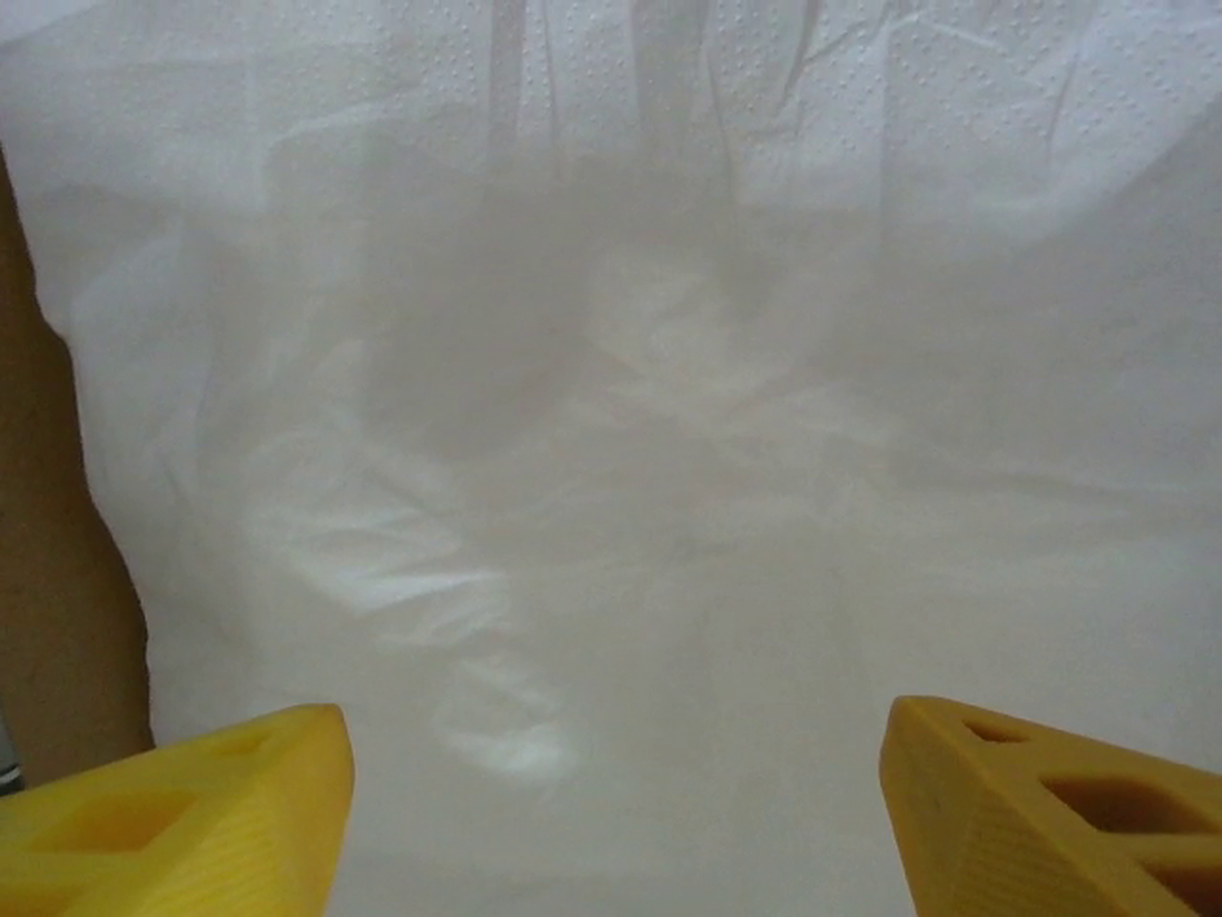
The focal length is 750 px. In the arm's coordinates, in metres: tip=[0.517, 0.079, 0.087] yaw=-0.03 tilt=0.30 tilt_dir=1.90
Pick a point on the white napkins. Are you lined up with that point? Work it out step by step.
White napkins: at (631, 383)
Going straight down, the gripper lands at: (636, 623)
Gap right in the image ≈ -0.001 m
Gap up in the image ≈ 0.042 m
Image right, in the arm's axes = (cos(yaw), sin(yaw)) = (cos(-0.03), sin(-0.03)) = (1.000, -0.030)
Image up, in the arm's axes = (-sin(yaw), cos(yaw)) = (0.030, 1.000)
Move = gap right × image right + gap up × image up = -0.001 × (1.000, -0.030) + 0.042 × (0.030, 1.000) = (0.000, 0.042) m
New position = tip + move = (0.517, 0.079) + (0.000, 0.042) = (0.517, 0.121) m
Length of the move = √(0.000² + 0.042²) = 0.042 m
Lined up (within 0.02 m)? 0.042 ≥ 0.02, so no
